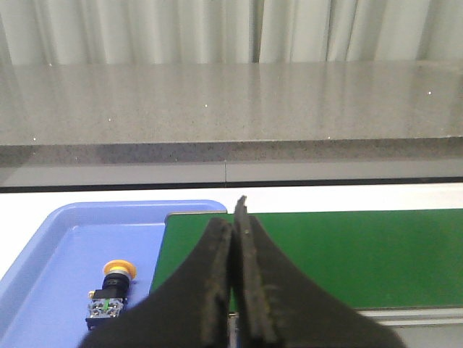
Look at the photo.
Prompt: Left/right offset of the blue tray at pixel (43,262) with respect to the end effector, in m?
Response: left 0.234 metres

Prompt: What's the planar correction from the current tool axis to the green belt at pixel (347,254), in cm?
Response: right 12.9 centimetres, down 16.0 centimetres

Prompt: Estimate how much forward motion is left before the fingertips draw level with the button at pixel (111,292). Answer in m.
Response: 0.213 metres

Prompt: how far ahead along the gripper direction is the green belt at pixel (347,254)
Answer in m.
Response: 0.228 metres

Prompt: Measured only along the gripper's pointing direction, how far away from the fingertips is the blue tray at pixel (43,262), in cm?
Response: 28.9 centimetres

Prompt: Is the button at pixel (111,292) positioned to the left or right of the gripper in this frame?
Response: left

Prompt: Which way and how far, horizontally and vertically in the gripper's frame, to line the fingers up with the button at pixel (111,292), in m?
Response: left 0.125 metres, down 0.194 metres

